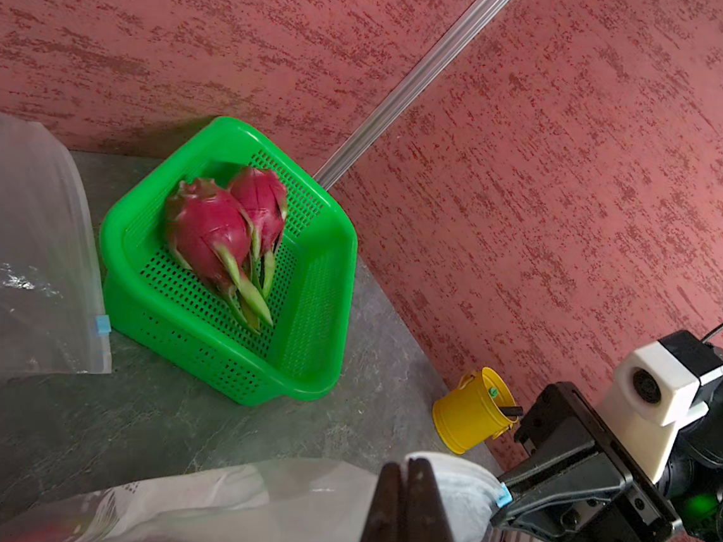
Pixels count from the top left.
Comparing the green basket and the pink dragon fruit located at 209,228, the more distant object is the pink dragon fruit.
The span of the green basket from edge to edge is 270 millimetres.
